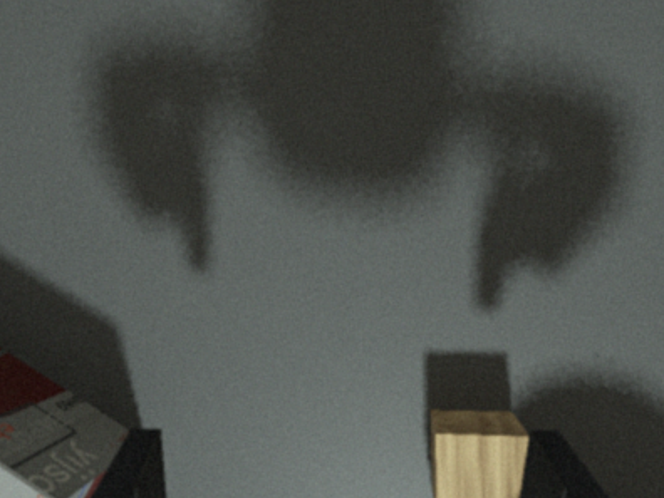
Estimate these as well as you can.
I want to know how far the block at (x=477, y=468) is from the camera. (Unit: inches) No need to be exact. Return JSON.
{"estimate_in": 7}

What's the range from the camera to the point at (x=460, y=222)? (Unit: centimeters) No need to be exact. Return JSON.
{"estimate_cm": 22}

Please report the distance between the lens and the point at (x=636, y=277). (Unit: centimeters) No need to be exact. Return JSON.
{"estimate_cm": 21}

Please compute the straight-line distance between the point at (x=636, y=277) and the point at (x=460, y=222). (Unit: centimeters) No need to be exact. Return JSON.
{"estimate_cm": 6}

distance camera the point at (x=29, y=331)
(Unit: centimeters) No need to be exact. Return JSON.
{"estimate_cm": 23}

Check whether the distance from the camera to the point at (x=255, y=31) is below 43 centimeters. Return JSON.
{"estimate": true}

